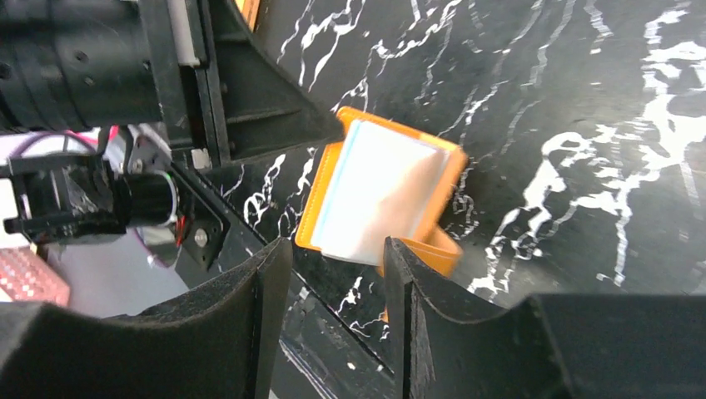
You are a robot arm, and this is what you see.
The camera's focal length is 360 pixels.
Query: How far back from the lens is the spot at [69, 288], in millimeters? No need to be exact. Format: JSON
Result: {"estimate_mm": 634}
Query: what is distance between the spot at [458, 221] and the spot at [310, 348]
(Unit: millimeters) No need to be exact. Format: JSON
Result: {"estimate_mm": 187}
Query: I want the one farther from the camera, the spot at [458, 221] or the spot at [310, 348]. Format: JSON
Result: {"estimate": "spot at [310, 348]"}
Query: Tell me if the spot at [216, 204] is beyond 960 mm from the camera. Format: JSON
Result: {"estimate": false}
